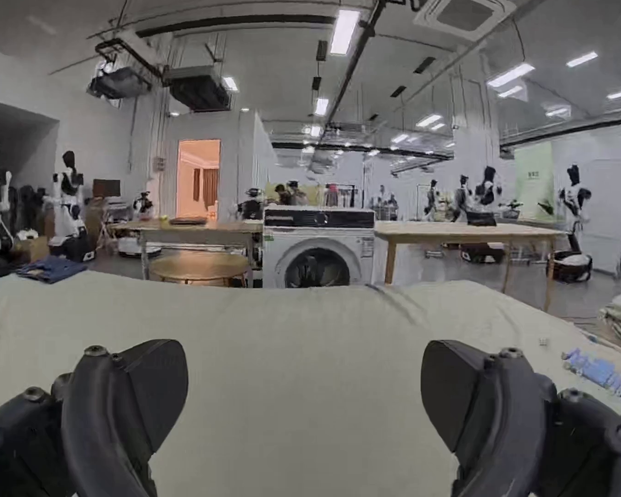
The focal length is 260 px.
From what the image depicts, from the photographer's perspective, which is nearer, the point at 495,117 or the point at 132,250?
the point at 132,250

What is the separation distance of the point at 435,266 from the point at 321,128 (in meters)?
6.227

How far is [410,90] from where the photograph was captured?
7623 millimetres

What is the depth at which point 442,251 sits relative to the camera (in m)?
4.626

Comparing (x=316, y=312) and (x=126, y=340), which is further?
(x=316, y=312)

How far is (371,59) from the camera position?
6.086 metres

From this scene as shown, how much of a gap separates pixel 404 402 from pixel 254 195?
8.624ft

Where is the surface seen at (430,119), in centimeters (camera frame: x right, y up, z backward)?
(361.3, 371.9, -656.5)

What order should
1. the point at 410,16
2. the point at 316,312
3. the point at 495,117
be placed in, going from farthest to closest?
the point at 495,117 → the point at 410,16 → the point at 316,312

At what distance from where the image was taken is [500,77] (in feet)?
10.979

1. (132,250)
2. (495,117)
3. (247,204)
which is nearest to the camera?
(247,204)

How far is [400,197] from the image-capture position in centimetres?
747.5

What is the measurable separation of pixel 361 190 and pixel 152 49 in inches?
260.73

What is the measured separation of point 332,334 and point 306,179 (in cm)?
771.0

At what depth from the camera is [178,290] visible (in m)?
0.832

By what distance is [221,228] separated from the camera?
1.430 metres

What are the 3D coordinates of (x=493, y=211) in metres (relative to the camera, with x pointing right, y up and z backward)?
(2.923, 0.512, -3.475)

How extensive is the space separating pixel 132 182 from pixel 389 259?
594.5cm

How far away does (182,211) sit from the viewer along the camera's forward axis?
616.9 cm

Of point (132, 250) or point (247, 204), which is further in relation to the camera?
point (132, 250)

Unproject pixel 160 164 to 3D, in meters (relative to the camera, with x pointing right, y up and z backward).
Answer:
(-3.674, 1.972, -5.446)

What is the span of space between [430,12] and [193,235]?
3540 mm

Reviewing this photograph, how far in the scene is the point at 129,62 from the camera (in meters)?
3.660
